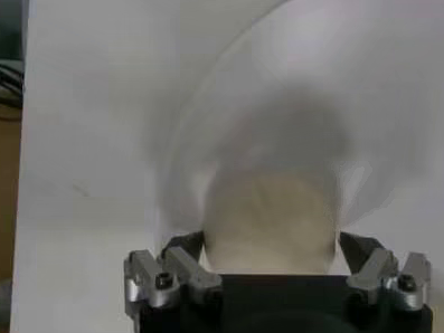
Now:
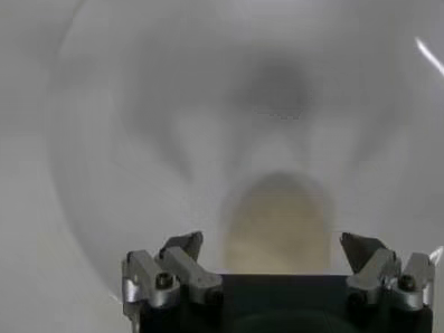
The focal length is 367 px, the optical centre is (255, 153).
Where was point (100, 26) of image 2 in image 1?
[217, 105]
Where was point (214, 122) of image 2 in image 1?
[335, 207]
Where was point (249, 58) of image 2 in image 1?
[378, 135]
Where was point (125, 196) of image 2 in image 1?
hidden
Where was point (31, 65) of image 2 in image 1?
[140, 142]
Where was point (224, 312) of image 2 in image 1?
on the gripper
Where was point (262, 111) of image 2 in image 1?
[390, 195]
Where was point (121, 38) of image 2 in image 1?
[238, 117]
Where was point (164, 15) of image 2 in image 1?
[286, 90]
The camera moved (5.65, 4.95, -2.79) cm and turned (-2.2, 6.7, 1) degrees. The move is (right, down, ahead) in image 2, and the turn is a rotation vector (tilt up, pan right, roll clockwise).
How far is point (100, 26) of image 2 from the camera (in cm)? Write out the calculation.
Same point in image 1: (217, 105)
Lens distortion: small
Corrected for the turn = (217, 105) rotated by (2.2, -6.7, -1) degrees = (172, 91)
Disparity in x = 172 - 100 = 72 px
Pixels from centre = 172 - 255 = -83 px
Depth = (focal length × move right - pixels from centre × move ahead) / disparity = (367 × 5.65 - (-83) × (-2.79)) / 72 = (2073.55 - 231.57) / 72 = 1841.98 / 72 = 25.6 cm
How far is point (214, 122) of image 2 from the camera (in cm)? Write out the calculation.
Same point in image 1: (335, 207)
Lens distortion: small
Corrected for the turn = (335, 207) rotated by (2.2, -6.7, -1) degrees = (291, 191)
Disparity in x = 291 - 214 = 77 px
Pixels from centre = 291 - 255 = 36 px
Depth = (focal length × move right - pixels from centre × move ahead) / disparity = (367 × 5.65 - 36 × (-2.79)) / 77 = (2073.55 - (-100.44)) / 77 = 2173.99 / 77 = 28.2 cm
